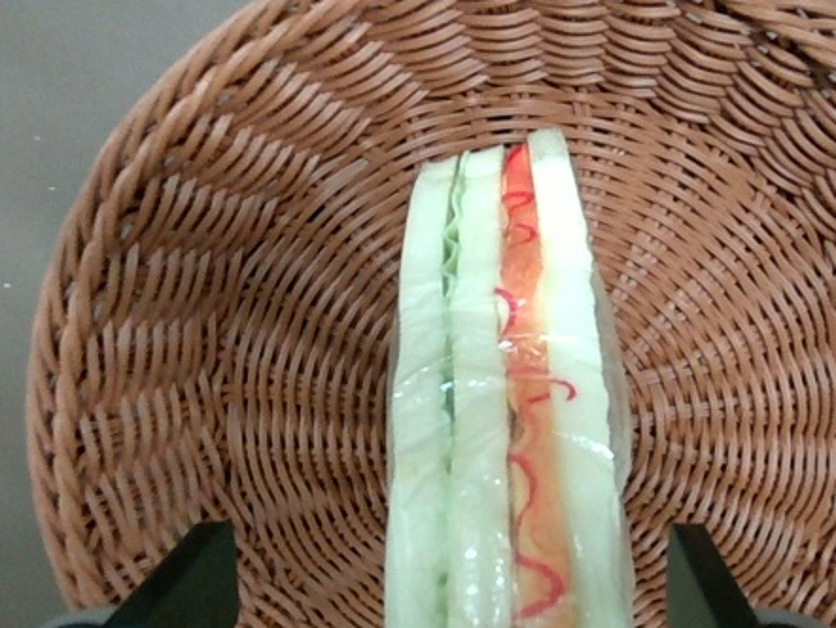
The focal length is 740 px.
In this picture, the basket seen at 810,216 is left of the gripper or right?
right
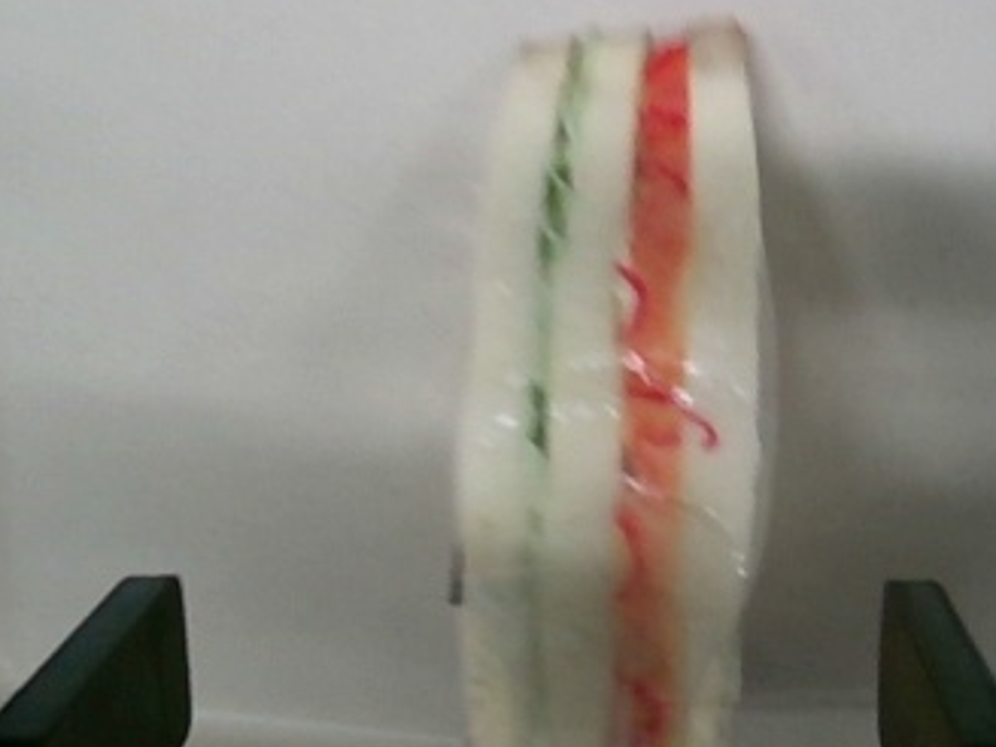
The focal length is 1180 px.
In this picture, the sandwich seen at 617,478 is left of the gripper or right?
right
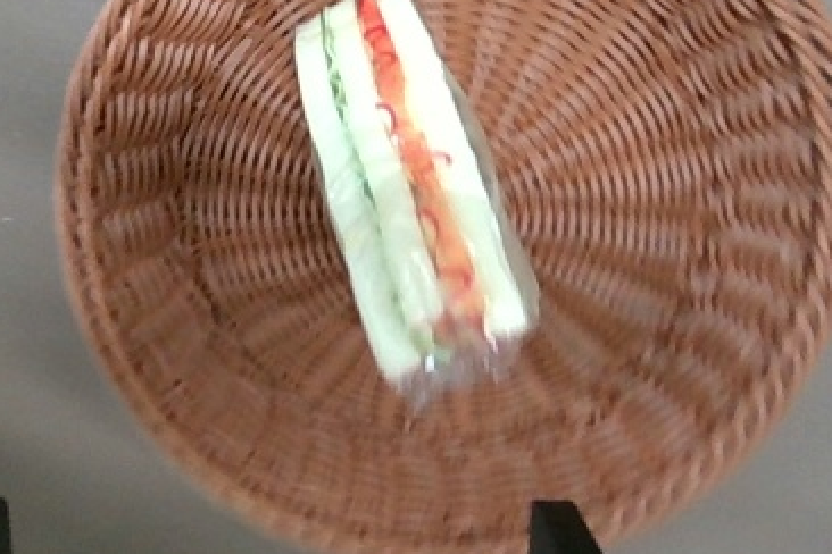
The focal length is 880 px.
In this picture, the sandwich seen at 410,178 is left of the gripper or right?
right
